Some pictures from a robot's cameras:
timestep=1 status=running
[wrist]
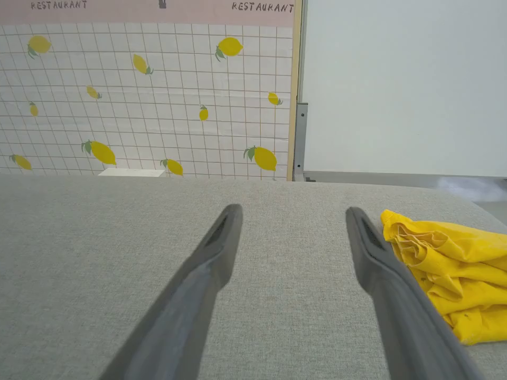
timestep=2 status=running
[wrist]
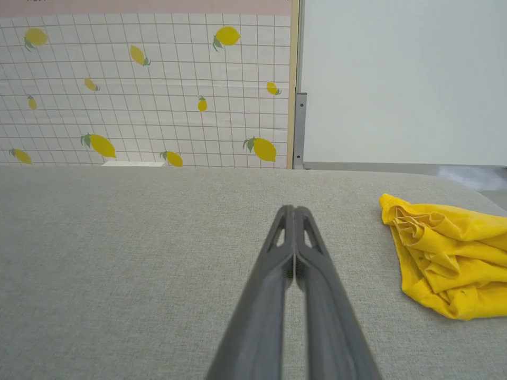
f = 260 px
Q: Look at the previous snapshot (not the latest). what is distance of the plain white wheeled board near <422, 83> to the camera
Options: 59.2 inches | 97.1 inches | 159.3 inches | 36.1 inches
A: 36.1 inches
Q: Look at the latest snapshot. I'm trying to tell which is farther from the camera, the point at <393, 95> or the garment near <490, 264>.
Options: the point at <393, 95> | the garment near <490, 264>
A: the point at <393, 95>
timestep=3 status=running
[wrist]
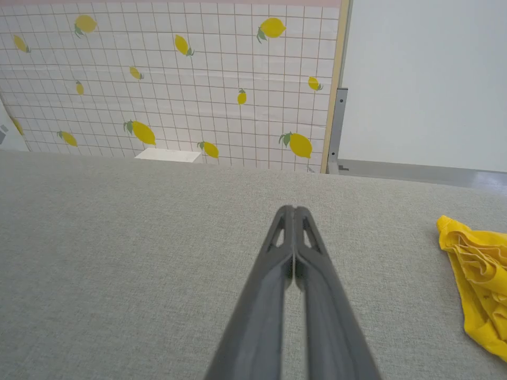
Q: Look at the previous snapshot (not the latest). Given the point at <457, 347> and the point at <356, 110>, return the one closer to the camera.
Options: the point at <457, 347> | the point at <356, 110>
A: the point at <457, 347>
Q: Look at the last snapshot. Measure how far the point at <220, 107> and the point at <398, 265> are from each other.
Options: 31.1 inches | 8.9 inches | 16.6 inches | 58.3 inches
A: 31.1 inches
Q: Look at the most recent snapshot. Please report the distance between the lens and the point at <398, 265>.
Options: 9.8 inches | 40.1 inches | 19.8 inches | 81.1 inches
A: 9.8 inches
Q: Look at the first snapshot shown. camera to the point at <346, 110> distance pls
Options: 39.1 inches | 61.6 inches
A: 39.1 inches
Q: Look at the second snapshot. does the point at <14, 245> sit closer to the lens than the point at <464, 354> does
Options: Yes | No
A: No
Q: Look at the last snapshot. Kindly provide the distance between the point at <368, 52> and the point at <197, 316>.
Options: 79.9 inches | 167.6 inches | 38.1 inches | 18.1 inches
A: 38.1 inches
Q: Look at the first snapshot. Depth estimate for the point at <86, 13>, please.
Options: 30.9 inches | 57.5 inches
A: 30.9 inches
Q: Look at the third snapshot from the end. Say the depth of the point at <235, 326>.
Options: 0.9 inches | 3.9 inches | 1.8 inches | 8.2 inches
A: 8.2 inches
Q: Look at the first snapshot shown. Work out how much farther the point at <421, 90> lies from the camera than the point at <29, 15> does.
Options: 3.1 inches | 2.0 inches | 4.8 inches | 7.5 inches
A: 4.8 inches
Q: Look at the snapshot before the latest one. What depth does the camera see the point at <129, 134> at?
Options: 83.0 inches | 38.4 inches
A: 38.4 inches
